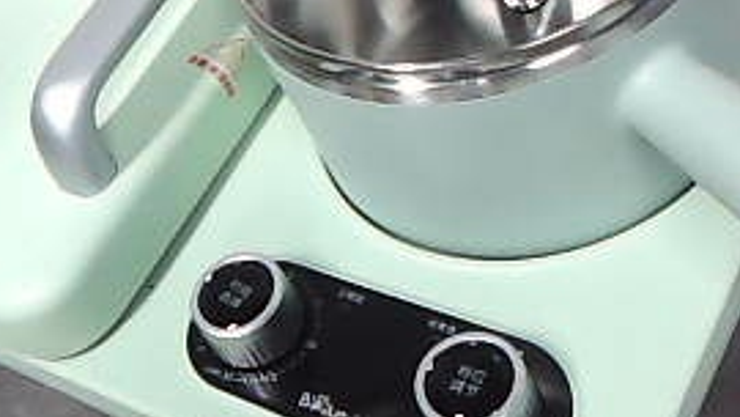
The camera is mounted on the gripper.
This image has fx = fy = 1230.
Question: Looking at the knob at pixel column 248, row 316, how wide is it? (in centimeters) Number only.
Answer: 3.7

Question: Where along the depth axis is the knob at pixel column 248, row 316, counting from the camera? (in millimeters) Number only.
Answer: 393

